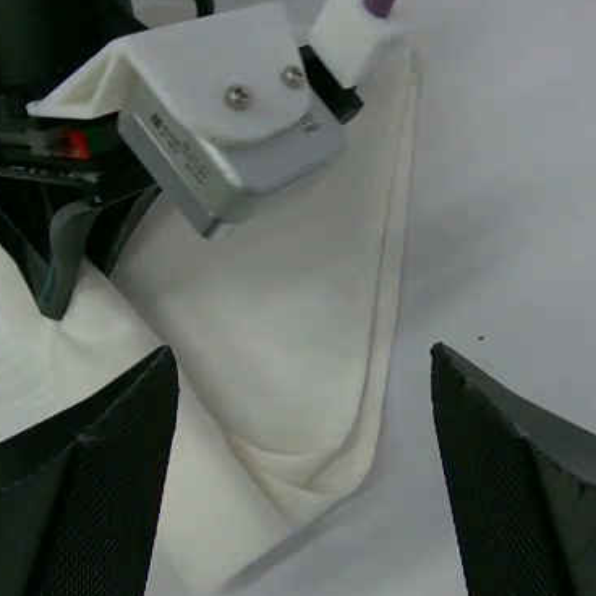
- What's the along-axis gap between the gripper tips and the white napkin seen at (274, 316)? Say it as you would aloud.
- ten centimetres
- Left of the end effector or right of it, where's the white napkin?
- left
